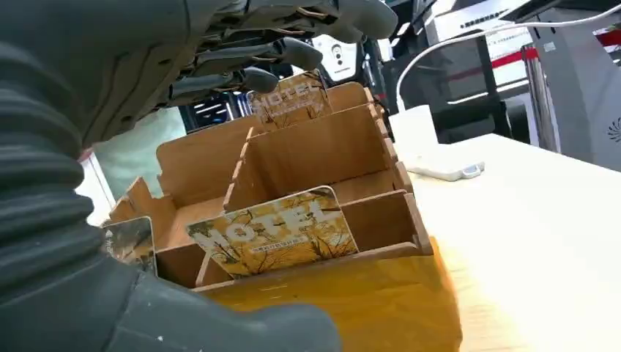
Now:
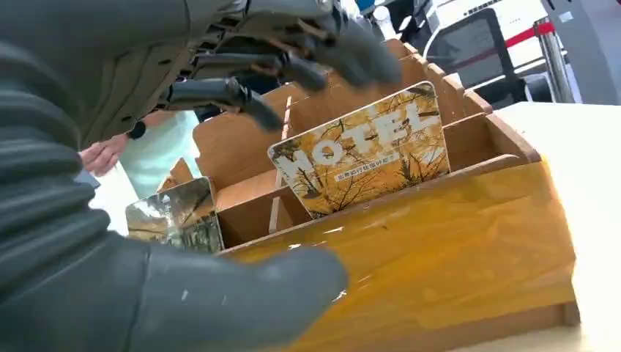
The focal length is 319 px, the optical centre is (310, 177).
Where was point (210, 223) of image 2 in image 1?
[148, 262]
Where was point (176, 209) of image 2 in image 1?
[117, 245]
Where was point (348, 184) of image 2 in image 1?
[264, 256]
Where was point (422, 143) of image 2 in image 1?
[328, 230]
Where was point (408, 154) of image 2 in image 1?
[316, 237]
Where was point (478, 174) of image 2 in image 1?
[379, 258]
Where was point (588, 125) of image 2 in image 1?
[537, 173]
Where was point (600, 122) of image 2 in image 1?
[547, 171]
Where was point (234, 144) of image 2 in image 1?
[196, 166]
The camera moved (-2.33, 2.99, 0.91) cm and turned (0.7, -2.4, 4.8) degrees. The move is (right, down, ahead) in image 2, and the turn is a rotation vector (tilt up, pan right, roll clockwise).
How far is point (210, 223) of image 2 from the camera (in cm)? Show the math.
In image 1: (148, 262)
Lens distortion: small
Corrected for the turn = (148, 262) rotated by (-0.7, 2.4, -4.8) degrees = (172, 277)
Parallax in y = 277 − 223 = 54 px
Pixels from centre = 277 − 177 = 100 px
Depth = (focal length × move down − pixels from centre × move ahead) ÷ parallax = (319 × 2.99 − 100 × 0.91) ÷ 54 = (953.81 − 91) ÷ 54 = 862.81 ÷ 54 = 16.0 cm
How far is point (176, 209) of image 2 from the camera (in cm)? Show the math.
In image 1: (117, 245)
Lens distortion: small
Corrected for the turn = (117, 245) rotated by (-0.7, 2.4, -4.8) degrees = (141, 262)
Parallax in y = 262 − 209 = 53 px
Pixels from centre = 262 − 177 = 85 px
Depth = (focal length × move down − pixels from centre × move ahead) ÷ parallax = (319 × 2.99 − 85 × 0.91) ÷ 53 = (953.81 − 77.35) ÷ 53 = 876.46 ÷ 53 = 16.5 cm
